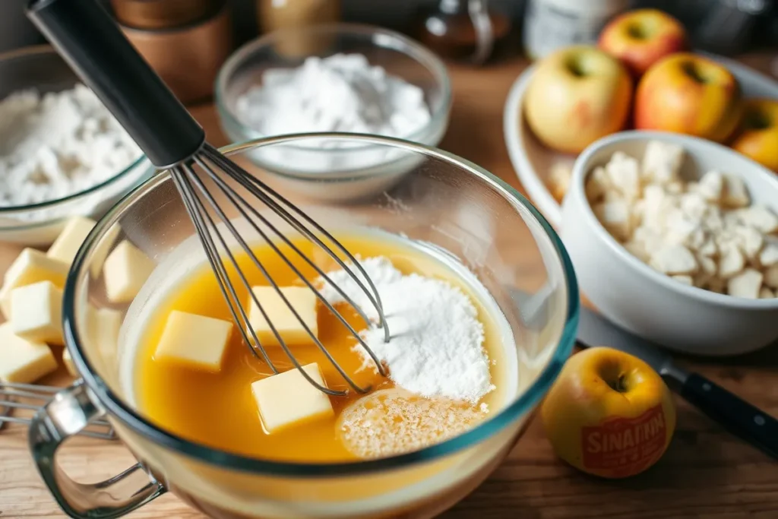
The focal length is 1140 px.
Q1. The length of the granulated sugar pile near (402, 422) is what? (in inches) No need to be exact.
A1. 3 inches

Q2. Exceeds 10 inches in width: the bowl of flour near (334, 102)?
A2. no

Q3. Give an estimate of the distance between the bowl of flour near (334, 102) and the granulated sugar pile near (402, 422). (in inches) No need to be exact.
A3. 12 inches

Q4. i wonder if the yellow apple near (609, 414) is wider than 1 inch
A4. yes

